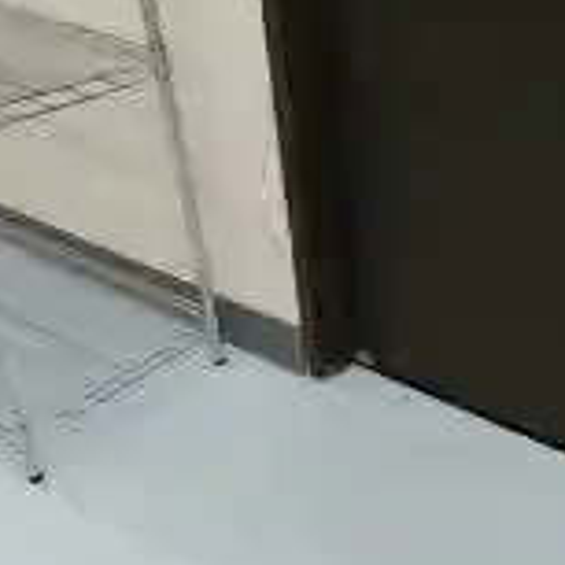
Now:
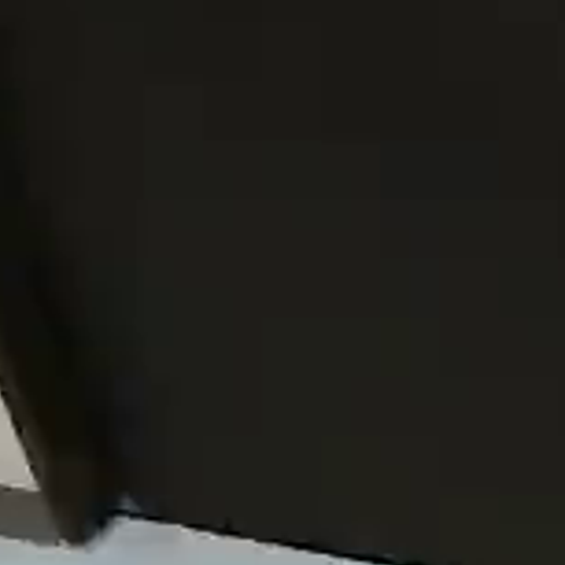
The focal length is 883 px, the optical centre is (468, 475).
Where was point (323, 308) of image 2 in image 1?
[543, 202]
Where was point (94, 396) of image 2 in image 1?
[357, 255]
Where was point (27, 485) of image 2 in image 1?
[294, 322]
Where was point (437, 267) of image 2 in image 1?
out of view
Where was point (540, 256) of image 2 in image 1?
out of view
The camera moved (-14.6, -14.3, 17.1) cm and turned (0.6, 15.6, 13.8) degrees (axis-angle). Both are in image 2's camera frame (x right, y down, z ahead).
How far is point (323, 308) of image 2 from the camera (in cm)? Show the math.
Match in image 1: (543, 202)
Lens distortion: small
With the camera's turn undone = (543, 202) rotated by (-0.6, -15.6, -13.8) degrees = (234, 225)
Shift in x = 234 − 323 = -89 px
Pixels from centre = 234 − 468 = -234 px
Depth = (focal length × move right − pixels from centre × move ahead) ÷ shift = (883 × (-14.6) − (-234) × 17.1) ÷ (-89) = (-12891.8 − (-4001.4)) ÷ (-89) = -8890.4 ÷ (-89) = 99.9 cm
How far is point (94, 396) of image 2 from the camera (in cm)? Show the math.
Match in image 1: (357, 255)
Lens distortion: small
With the camera's turn undone = (357, 255) rotated by (-0.6, -15.6, -13.8) degrees = (46, 313)
Shift in y = 313 − 396 = -83 px
Pixels from centre = 313 − 475 = -162 px
Depth = (focal length × move down − pixels from centre × move ahead) ÷ shift = (883 × (-14.3) − (-162) × 17.1) ÷ (-83) = (-12626.9 − (-2770.2)) ÷ (-83) = -9856.7 ÷ (-83) = 118.8 cm
